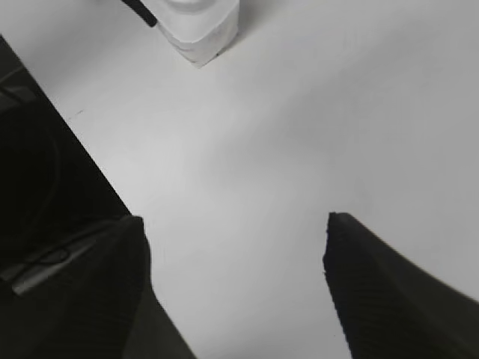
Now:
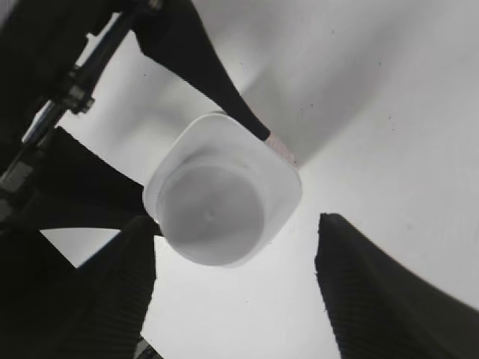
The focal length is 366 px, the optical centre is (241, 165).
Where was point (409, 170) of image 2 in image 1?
[323, 54]
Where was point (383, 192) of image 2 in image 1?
[304, 68]
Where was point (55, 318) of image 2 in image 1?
on the gripper
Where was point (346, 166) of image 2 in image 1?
[282, 45]
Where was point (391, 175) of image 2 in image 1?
[311, 56]
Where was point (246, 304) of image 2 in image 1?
[194, 147]
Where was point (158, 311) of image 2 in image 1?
[120, 147]
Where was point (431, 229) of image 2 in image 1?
[332, 99]
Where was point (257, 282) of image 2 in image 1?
[205, 129]
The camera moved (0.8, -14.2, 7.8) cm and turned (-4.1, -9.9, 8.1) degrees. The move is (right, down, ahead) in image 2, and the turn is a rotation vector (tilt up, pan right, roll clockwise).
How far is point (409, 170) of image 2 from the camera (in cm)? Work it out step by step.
Match in image 1: (323, 54)
Lens distortion: small
With the camera's turn undone = (323, 54) rotated by (4.1, 9.9, -8.1) degrees = (376, 2)
Disparity in y = 2 − 170 = -168 px
Pixels from centre = 2 − 165 = -163 px
Depth = (focal length × move down − pixels from centre × move ahead) ÷ disparity = (366 × (-14.2) − (-163) × 7.8) ÷ (-168) = (-5197.2 − (-1271.4)) ÷ (-168) = -3925.8 ÷ (-168) = 23.4 cm
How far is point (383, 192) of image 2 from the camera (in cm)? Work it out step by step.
Match in image 1: (304, 68)
Lens distortion: small
With the camera's turn undone = (304, 68) rotated by (4.1, 9.9, -8.1) degrees = (356, 21)
Disparity in y = 21 − 192 = -171 px
Pixels from centre = 21 − 165 = -144 px
Depth = (focal length × move down − pixels from centre × move ahead) ÷ disparity = (366 × (-14.2) − (-144) × 7.8) ÷ (-171) = (-5197.2 − (-1123.2)) ÷ (-171) = -4074 ÷ (-171) = 23.8 cm
